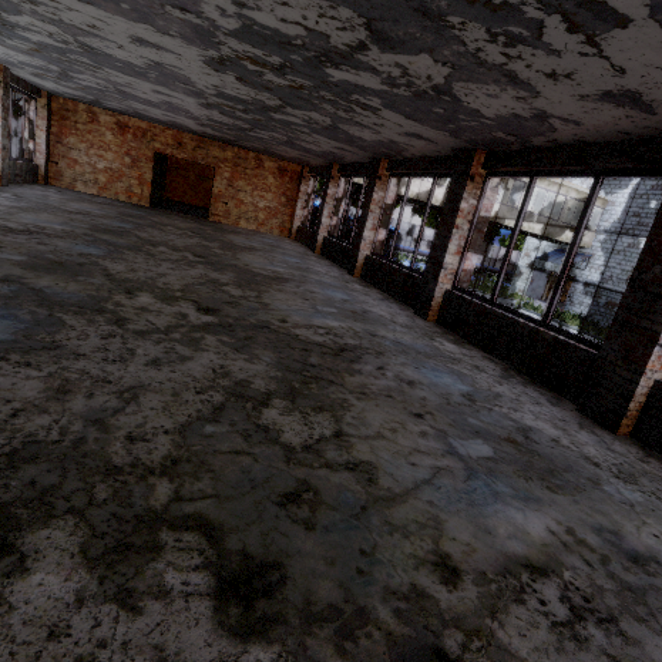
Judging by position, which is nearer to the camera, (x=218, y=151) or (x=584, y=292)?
(x=218, y=151)

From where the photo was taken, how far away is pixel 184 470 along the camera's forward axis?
2560mm

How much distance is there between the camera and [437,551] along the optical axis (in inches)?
91.5

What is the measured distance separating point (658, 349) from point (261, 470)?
4.29 metres

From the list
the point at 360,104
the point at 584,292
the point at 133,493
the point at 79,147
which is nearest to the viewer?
the point at 133,493

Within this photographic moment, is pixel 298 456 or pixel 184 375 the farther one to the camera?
pixel 184 375

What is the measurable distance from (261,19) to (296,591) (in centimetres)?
523

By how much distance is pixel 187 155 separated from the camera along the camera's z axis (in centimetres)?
1972

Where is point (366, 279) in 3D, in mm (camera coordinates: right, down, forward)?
(1008, -1374, 12602)

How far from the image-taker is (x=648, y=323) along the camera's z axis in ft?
15.3

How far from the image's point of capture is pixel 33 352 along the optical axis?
11.9ft

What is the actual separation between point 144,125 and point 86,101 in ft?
6.97

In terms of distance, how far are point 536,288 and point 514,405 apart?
30492mm

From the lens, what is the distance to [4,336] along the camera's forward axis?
380cm

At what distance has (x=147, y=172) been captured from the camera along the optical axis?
19496mm

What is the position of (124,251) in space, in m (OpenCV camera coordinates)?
(-3.76, -1.43, 8.65)

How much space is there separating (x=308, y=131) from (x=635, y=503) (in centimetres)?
1027

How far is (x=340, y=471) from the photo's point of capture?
289cm

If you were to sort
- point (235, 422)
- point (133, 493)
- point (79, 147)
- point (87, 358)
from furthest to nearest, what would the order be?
point (79, 147), point (87, 358), point (235, 422), point (133, 493)

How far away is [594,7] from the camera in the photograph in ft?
10.0

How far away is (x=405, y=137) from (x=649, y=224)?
23.6m

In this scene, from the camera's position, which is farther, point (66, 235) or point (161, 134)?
point (161, 134)

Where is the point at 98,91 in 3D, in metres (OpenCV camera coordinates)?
(-6.58, -6.77, 13.79)
